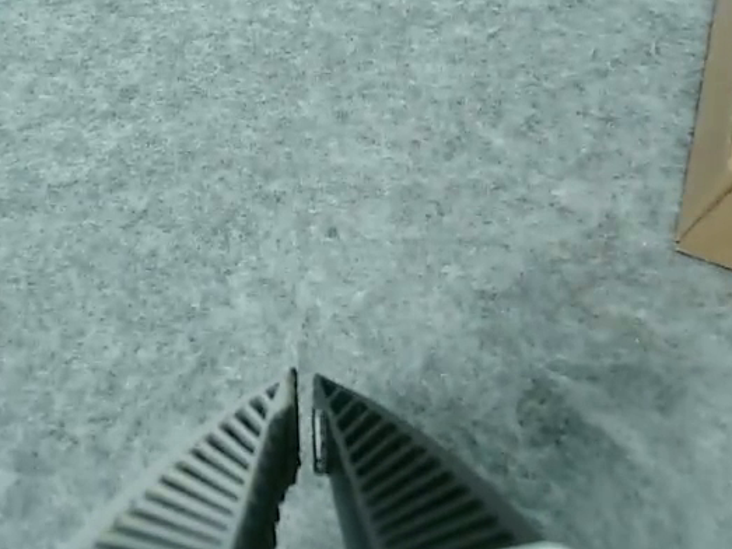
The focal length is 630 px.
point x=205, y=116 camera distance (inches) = 8.6
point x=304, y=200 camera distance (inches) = 8.0
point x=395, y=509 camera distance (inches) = 3.5
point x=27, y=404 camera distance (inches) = 6.8
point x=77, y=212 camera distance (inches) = 8.0
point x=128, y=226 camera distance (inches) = 7.9
